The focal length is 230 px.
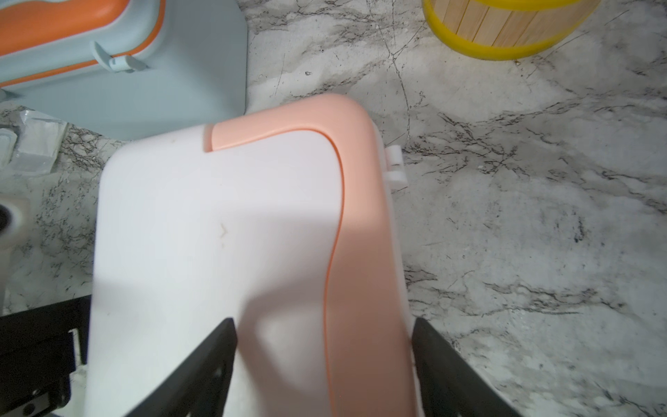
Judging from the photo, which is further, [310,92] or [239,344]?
[310,92]

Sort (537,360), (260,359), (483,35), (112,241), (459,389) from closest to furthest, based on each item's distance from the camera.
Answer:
1. (459,389)
2. (260,359)
3. (112,241)
4. (537,360)
5. (483,35)

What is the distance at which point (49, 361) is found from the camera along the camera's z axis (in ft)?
0.504

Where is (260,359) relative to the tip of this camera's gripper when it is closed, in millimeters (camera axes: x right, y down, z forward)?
(-28, 10, 1)

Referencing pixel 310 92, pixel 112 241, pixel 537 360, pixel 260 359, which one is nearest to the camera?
pixel 260 359

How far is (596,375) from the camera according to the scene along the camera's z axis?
0.185 m

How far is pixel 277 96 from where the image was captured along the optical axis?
0.924ft

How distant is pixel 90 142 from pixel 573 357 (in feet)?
1.950

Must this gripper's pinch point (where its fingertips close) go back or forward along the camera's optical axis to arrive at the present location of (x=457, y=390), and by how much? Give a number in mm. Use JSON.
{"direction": "back", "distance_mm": 27}

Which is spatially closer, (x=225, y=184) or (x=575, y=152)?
(x=225, y=184)

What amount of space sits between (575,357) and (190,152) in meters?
0.314

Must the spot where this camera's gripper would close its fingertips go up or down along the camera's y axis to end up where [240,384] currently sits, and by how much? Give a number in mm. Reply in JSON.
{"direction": "down", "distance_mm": 20}

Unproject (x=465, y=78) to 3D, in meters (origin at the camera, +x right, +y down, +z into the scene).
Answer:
(0.144, -0.119, 0.238)

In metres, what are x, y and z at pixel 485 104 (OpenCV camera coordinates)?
(0.159, -0.091, 0.231)

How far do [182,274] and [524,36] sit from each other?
12.26 inches

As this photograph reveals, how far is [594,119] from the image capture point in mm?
210

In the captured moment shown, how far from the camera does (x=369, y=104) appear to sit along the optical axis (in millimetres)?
256

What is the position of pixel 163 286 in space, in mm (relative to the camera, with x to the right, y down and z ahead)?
(-77, 37, 111)

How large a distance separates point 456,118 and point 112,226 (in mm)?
284

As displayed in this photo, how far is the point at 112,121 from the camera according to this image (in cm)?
27.4

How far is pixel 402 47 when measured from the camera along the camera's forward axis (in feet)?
0.844

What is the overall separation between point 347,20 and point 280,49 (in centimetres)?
8.6

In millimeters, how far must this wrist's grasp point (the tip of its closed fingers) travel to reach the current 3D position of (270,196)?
60

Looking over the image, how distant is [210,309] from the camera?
0.341 feet

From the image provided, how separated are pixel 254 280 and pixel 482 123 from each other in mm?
248

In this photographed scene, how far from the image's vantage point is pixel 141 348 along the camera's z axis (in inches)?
4.28

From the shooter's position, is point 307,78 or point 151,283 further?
point 307,78
